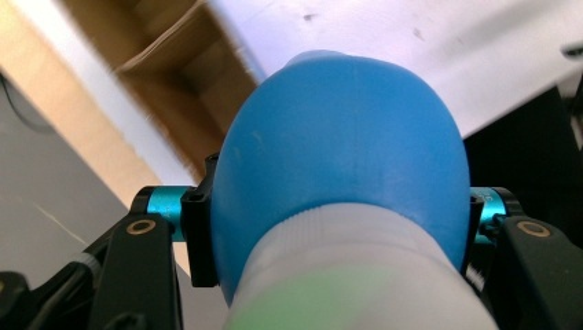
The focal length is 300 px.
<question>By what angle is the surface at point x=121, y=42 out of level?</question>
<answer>88 degrees</answer>
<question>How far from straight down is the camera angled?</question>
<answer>18 degrees</answer>
